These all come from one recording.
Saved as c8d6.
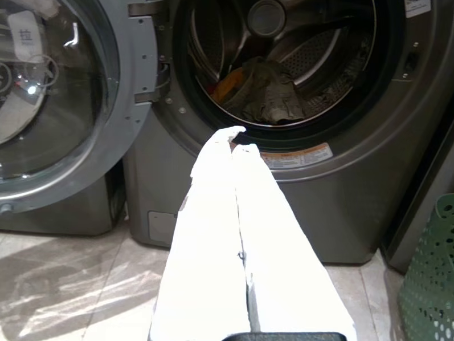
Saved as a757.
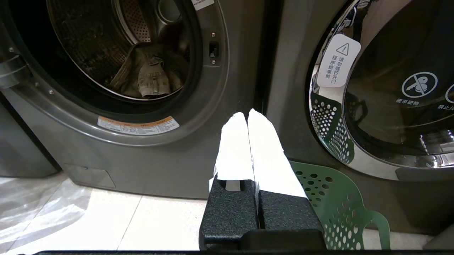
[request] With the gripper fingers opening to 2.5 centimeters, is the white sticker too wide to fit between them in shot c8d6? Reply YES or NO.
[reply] YES
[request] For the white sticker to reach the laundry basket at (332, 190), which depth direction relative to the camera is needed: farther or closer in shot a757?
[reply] farther
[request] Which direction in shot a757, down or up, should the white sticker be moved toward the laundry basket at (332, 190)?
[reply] down
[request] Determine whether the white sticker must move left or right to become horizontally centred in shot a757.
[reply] left
